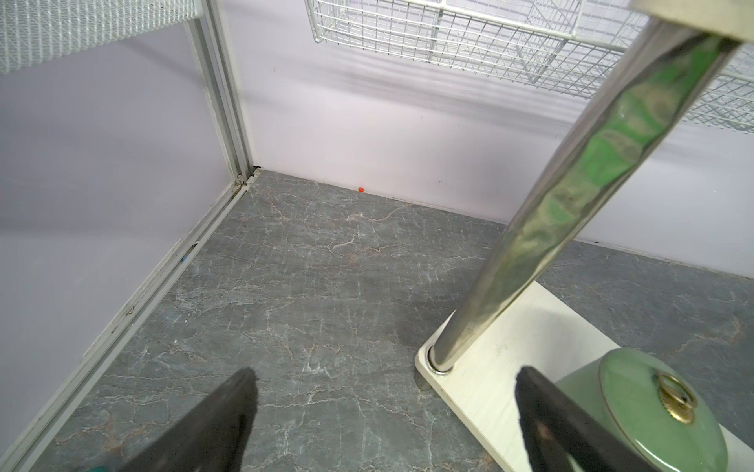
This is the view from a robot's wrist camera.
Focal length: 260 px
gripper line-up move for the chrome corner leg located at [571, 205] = 9 centimetres to the right, 4 centimetres up
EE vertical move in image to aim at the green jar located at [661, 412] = down
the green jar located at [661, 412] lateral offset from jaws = 19 centimetres to the right
